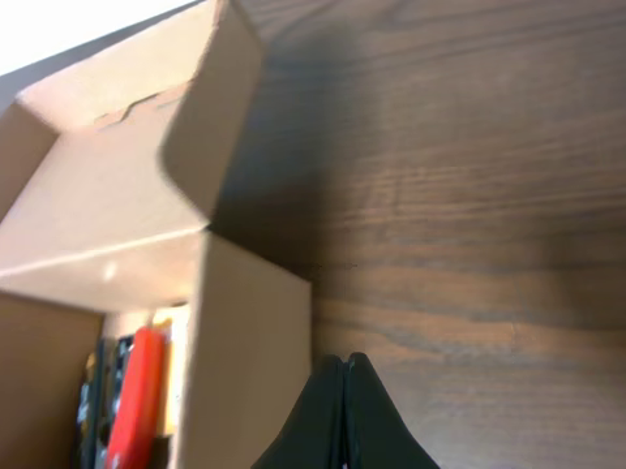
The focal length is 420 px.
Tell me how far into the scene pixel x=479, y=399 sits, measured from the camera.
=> Approx. 20.0 centimetres
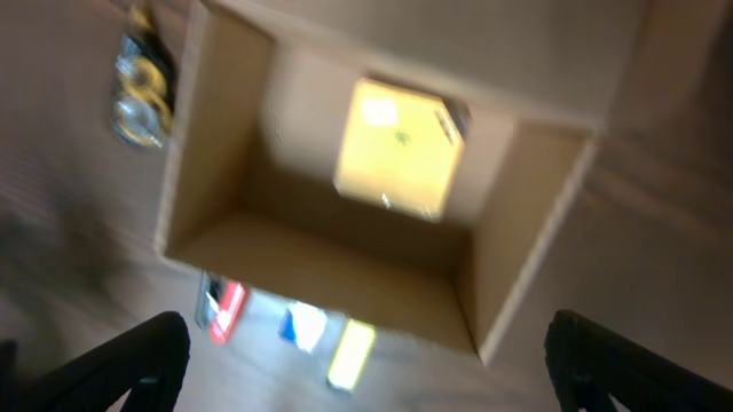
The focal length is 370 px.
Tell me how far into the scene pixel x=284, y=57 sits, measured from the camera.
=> Approx. 26.1 centimetres
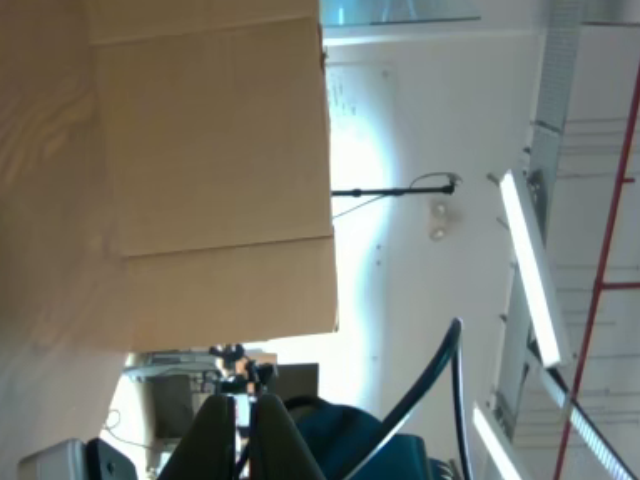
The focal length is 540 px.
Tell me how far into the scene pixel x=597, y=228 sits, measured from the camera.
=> Approx. 363.6 centimetres
